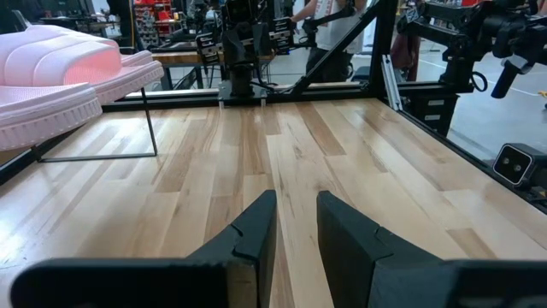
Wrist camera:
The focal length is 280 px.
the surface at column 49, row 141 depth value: 55.8 cm
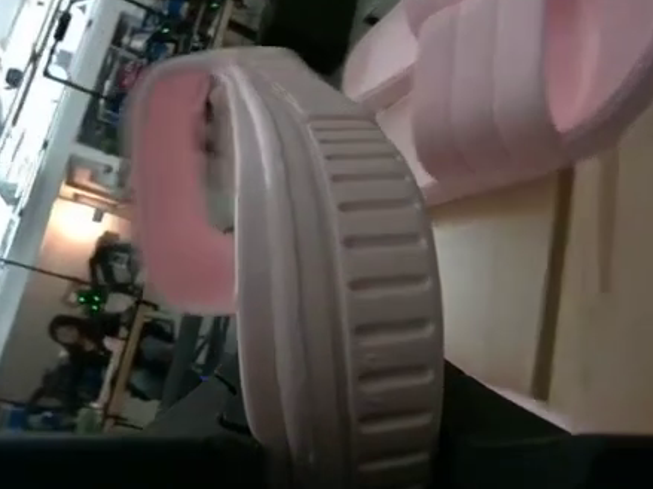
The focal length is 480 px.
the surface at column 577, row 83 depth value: 21.9 cm
